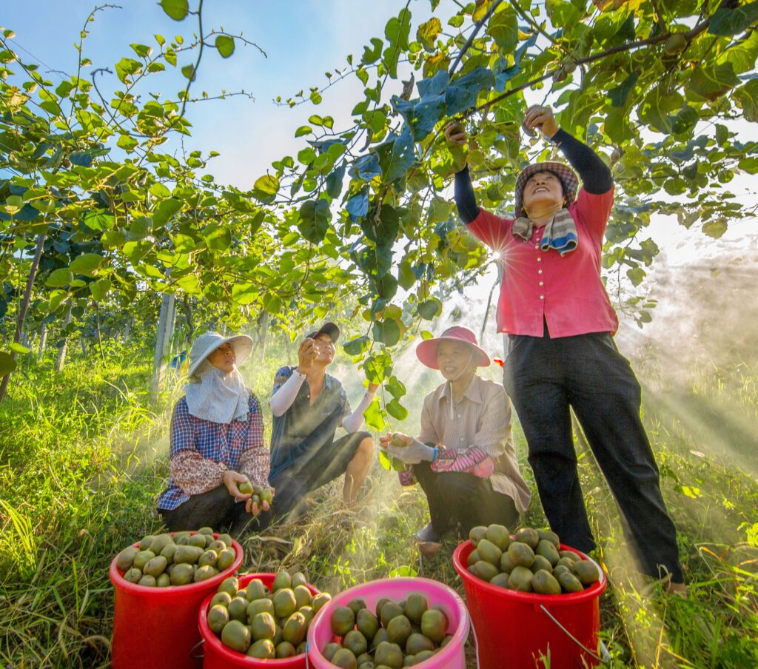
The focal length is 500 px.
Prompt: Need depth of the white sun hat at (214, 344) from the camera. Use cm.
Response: 221.0 cm

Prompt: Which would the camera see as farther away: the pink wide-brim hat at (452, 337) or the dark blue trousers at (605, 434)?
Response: The pink wide-brim hat

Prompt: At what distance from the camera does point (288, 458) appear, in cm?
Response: 274.3 cm

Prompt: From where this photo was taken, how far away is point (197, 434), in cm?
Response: 217.1 cm

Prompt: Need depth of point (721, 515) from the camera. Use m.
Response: 2.098 m

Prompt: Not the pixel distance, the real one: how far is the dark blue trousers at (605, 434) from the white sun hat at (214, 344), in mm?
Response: 1602 mm

